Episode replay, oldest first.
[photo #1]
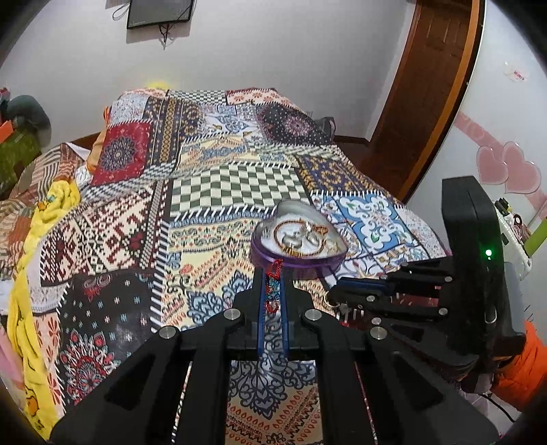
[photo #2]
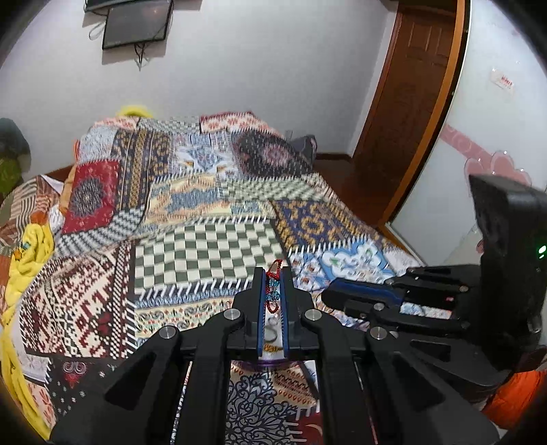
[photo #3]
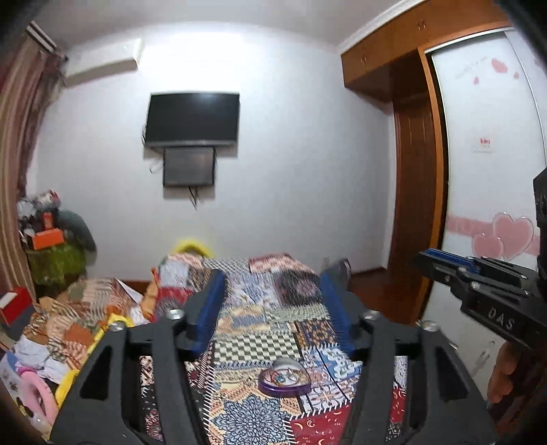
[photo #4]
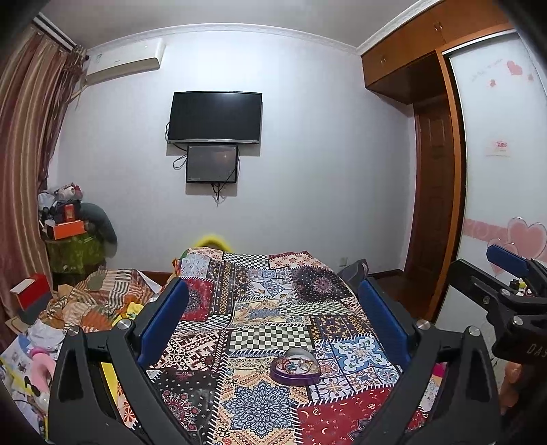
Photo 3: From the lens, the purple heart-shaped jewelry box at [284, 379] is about 0.32 m away.
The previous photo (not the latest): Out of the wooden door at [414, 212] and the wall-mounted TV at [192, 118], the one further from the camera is the wooden door.
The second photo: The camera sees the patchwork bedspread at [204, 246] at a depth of 0.26 m.
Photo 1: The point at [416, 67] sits 1.22 m from the camera.
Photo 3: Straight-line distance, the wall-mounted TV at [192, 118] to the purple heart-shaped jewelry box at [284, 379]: 1.61 m.
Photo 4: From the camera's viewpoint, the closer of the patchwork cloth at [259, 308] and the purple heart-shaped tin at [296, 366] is the purple heart-shaped tin.
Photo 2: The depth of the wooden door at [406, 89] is 1.34 m.
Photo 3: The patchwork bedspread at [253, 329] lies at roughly 0.52 m from the camera.
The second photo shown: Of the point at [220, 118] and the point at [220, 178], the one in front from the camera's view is the point at [220, 178].
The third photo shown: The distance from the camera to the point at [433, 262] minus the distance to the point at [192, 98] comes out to -1.19 m.
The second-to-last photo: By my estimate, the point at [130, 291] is 0.88 m from the camera.
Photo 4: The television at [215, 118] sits 1.43 m from the camera.
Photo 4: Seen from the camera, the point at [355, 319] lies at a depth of 0.56 m.
